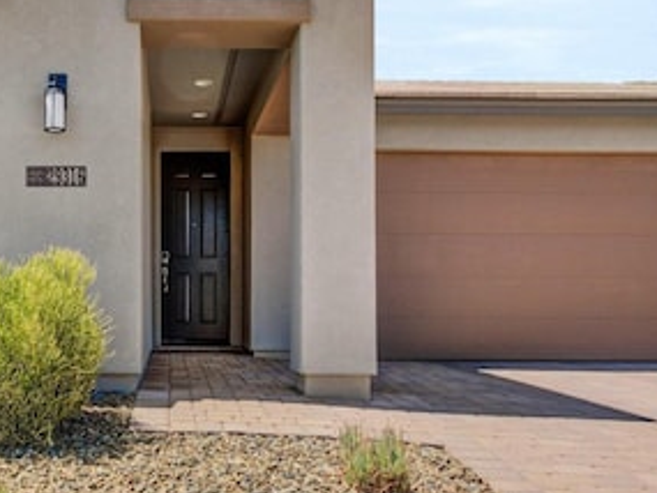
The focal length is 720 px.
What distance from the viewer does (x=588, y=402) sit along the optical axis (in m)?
6.61

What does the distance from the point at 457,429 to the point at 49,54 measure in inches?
164

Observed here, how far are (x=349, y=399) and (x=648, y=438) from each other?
6.57 ft

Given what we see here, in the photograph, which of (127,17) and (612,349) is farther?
(612,349)

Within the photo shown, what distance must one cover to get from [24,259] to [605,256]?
7290 mm

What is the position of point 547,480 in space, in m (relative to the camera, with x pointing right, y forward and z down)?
(1.10, 3.98, 1.22)

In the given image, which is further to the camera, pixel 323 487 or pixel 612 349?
pixel 612 349

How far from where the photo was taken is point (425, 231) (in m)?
9.38

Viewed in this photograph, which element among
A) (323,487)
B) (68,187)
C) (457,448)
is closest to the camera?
(323,487)

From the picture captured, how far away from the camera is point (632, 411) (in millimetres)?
6263

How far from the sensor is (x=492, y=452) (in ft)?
14.6

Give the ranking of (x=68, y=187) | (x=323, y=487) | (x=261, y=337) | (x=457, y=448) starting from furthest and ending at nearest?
(x=261, y=337) > (x=68, y=187) > (x=457, y=448) > (x=323, y=487)

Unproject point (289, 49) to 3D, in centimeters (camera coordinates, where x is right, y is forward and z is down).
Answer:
(-38, 641, -169)

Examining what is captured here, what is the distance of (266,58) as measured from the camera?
23.4 ft

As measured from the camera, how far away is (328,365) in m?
5.83

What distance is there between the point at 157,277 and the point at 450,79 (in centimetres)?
508

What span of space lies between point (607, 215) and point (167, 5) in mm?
6473

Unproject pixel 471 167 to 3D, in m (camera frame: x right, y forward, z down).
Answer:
(1.67, 9.62, -0.96)

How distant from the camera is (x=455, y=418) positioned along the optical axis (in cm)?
542

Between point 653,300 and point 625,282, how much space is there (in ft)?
1.38

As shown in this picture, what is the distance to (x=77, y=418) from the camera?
432 cm

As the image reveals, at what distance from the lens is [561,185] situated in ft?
32.3

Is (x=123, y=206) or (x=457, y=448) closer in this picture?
(x=457, y=448)
